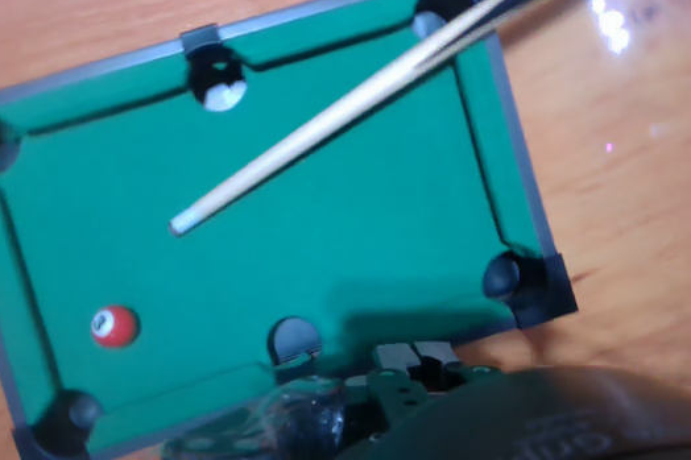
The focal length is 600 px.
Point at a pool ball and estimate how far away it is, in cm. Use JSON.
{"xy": [114, 320], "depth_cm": 35.6}
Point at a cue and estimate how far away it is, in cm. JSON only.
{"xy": [478, 23], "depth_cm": 35.2}
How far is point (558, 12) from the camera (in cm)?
44.2
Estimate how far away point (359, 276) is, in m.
0.39
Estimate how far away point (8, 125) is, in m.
0.37
